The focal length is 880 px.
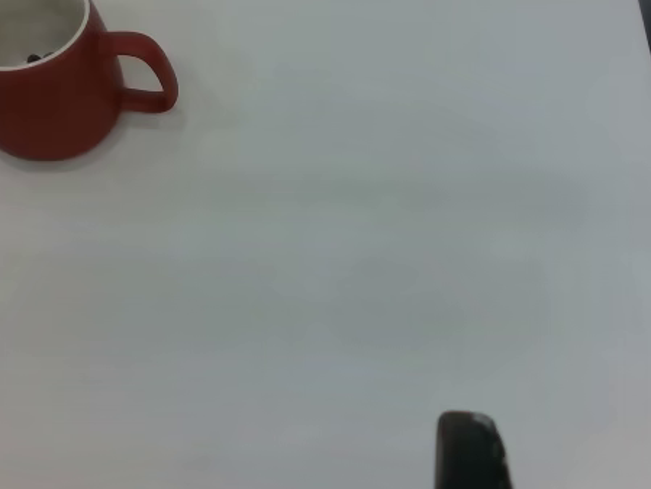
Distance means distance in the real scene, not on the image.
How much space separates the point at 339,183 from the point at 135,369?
166 millimetres

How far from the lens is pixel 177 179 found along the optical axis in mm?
540

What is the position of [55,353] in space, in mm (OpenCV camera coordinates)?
(-147, 59, 484)

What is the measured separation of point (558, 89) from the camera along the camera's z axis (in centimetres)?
58.5

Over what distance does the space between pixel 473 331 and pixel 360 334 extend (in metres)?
0.064

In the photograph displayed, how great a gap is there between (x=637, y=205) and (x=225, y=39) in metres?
0.287

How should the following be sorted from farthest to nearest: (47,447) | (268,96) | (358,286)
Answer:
(268,96) > (358,286) > (47,447)

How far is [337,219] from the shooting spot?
0.531 metres

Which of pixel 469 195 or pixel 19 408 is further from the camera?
pixel 469 195

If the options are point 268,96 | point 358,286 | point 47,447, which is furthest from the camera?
point 268,96

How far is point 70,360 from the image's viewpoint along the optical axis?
48.2 cm

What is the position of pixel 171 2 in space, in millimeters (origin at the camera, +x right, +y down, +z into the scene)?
(-106, -167, 607)

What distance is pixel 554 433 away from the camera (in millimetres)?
474

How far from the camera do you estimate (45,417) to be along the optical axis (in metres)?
0.467

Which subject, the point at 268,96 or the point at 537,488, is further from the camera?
the point at 268,96

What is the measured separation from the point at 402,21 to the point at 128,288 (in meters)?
0.265

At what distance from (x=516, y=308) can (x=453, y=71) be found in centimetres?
17.4

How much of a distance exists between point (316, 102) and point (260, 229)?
102mm

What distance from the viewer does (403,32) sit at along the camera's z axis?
0.603 meters

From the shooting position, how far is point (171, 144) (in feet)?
1.809

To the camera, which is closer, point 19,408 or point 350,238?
point 19,408

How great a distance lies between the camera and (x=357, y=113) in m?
0.569

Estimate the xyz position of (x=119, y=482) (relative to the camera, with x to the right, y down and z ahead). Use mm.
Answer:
(-105, 121, 453)
